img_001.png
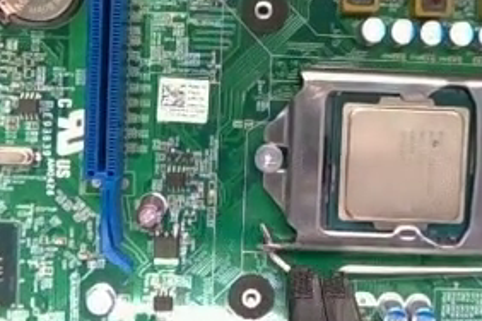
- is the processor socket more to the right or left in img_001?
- Right
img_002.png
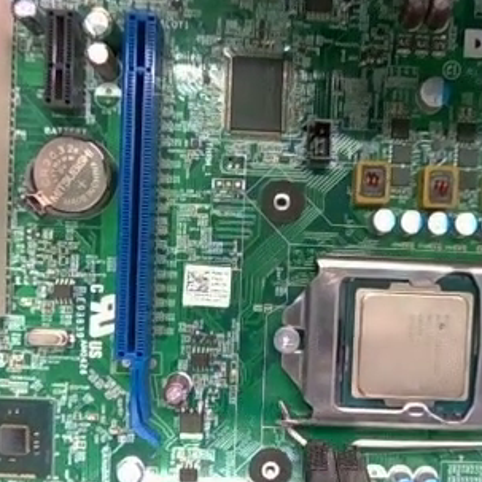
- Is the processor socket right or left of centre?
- Right
